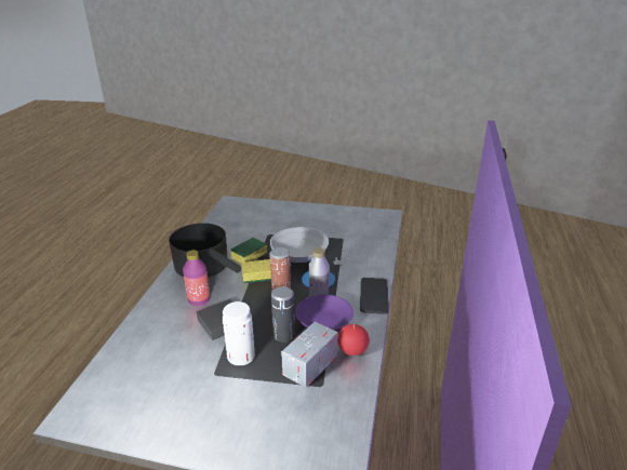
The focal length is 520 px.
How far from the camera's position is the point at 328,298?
1.375 metres

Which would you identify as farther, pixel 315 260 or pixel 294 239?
pixel 294 239

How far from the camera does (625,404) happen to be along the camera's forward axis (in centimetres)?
221.2

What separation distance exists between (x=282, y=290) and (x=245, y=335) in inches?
5.63

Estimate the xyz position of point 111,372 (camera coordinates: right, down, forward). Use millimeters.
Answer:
(-468, 319, 1167)

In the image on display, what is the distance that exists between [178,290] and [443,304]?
1720 millimetres

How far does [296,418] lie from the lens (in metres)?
1.061

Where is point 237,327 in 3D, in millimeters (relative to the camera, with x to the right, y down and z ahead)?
(-167, 205, 1126)

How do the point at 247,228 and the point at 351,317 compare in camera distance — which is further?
the point at 247,228

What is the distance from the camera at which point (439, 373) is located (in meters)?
2.350

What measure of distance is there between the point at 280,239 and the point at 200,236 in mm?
252

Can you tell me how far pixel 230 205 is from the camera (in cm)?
190.0

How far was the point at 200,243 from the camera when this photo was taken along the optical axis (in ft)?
5.316

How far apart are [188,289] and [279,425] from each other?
0.477 m

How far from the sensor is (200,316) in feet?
4.261

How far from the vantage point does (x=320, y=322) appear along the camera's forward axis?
4.329 ft
